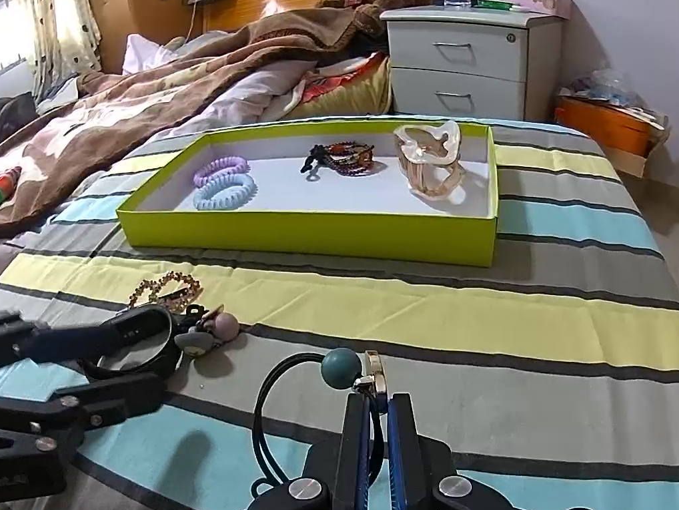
<question>Which one is deeper in the image, the round teal bead at pixel (341, 366) or the brown blanket at pixel (93, 140)?
1) the brown blanket
2) the round teal bead</question>
<answer>1</answer>
<question>How far apart are the brown blanket at pixel (93, 140) and the round teal bead at pixel (341, 366) in real space, point to point?
1) 56.8 cm
2) 35.8 cm
3) 90.1 cm
4) 142.9 cm</question>
<answer>3</answer>
<question>Depth to the shallow lime-green cardboard box at pixel (430, 237), please.
1) 8.5 cm
2) 13.9 cm
3) 22.7 cm</question>
<answer>3</answer>
<question>Taking depth into account, what's the distance between the striped bedsheet at pixel (560, 372) and the shallow lime-green cardboard box at pixel (430, 237)?
1) 10.3 cm
2) 15.8 cm</question>
<answer>1</answer>
<question>What's the distance to the striped bedsheet at pixel (560, 372) from the camera position?
1) 17.7 cm
2) 33.0 cm
3) 9.5 cm
4) 5.1 cm</question>
<answer>1</answer>
<question>teleop here, will the round teal bead at pixel (341, 366) fit between the pads at 3 cm open?
1) No
2) Yes</question>
<answer>2</answer>
